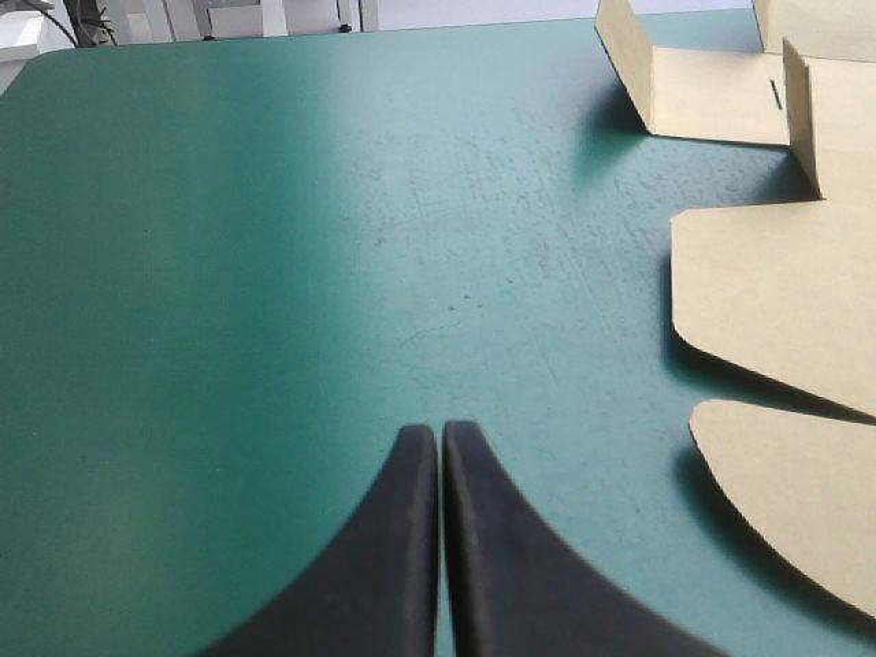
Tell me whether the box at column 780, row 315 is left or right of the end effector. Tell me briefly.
My answer: right.
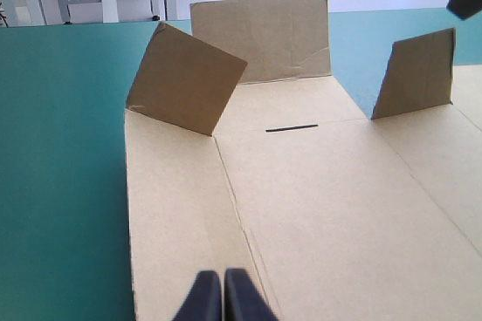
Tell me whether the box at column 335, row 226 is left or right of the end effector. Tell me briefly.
My answer: right.
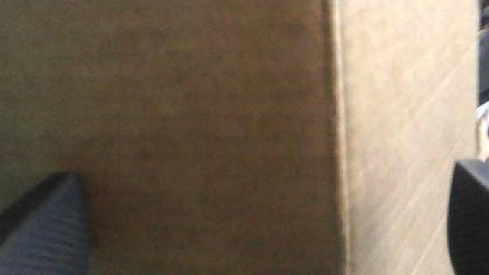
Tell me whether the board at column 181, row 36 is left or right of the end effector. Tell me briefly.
My answer: left.
